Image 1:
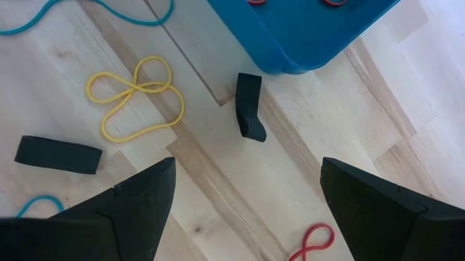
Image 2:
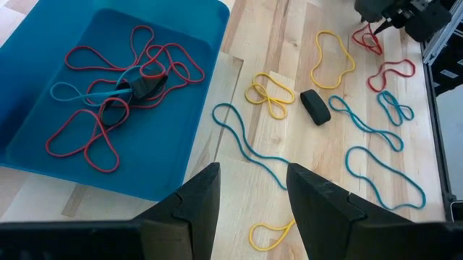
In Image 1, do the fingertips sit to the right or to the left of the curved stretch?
right

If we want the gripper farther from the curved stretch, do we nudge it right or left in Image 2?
left

